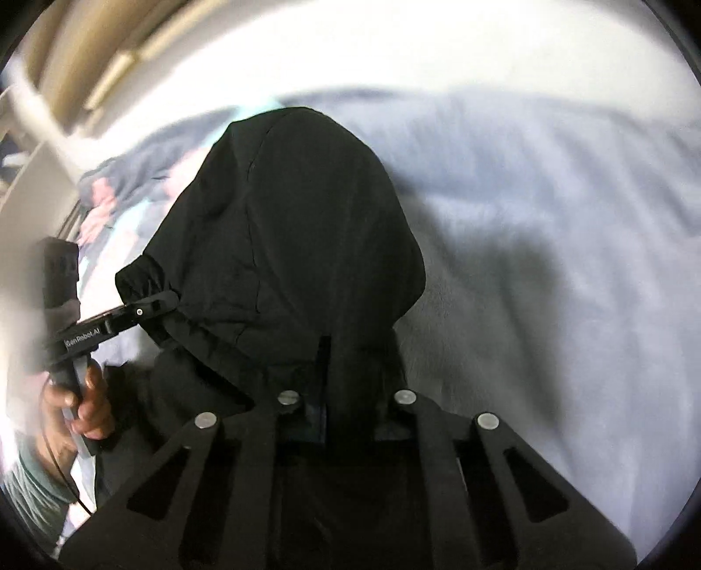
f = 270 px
Quick one: the grey blanket @ (548, 263) nearer the lens than pixel (486, 429)? (Y/N) Answer: N
From this vantage point, how far off is pixel (545, 289)? I need it in mm. Roughly is fine. Use a full sentence. Answer: The estimated depth of pixel (545, 289) from the camera is 163 mm.
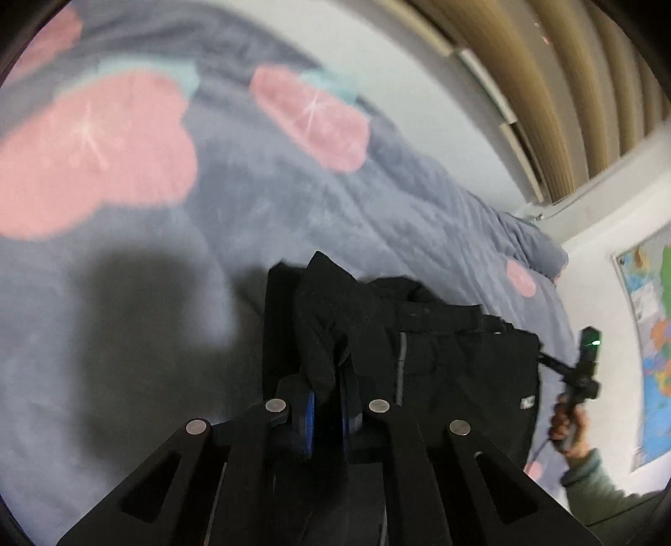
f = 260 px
Quick one: pixel (530, 247) nearer the lens than the grey-blue fleece blanket @ (210, 219)? (Y/N) Answer: N
From this vantage point, how far off is pixel (158, 301)? I need it in mm. Roughly is fine. Use a full sentence. Answer: The estimated depth of pixel (158, 301) from the camera is 159 mm.
